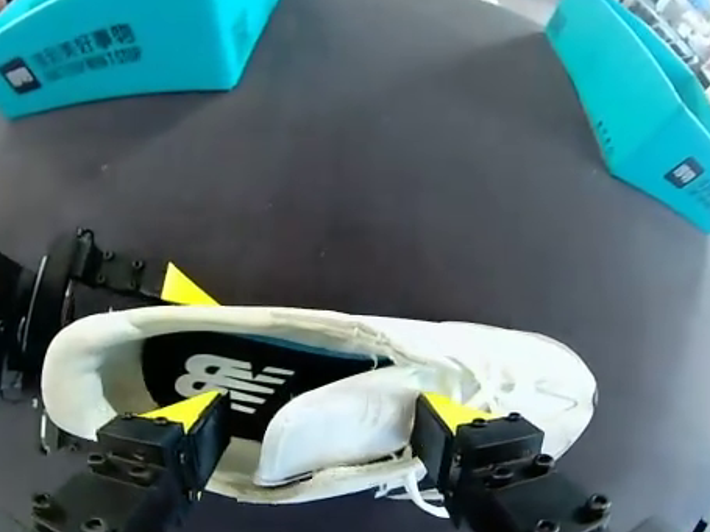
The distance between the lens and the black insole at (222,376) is 6 in.
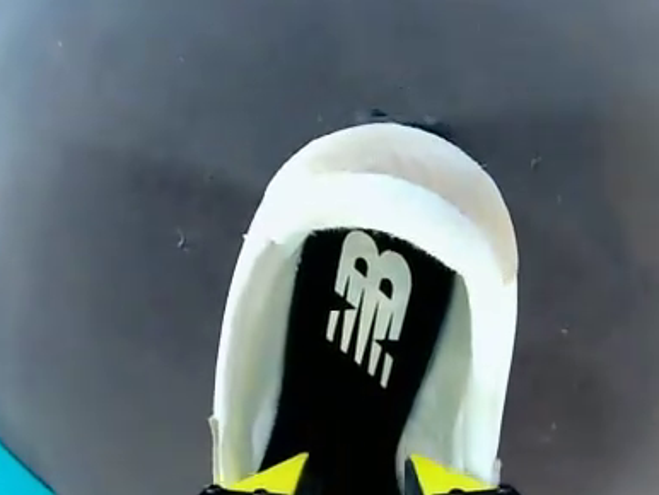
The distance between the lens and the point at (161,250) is 7 in.
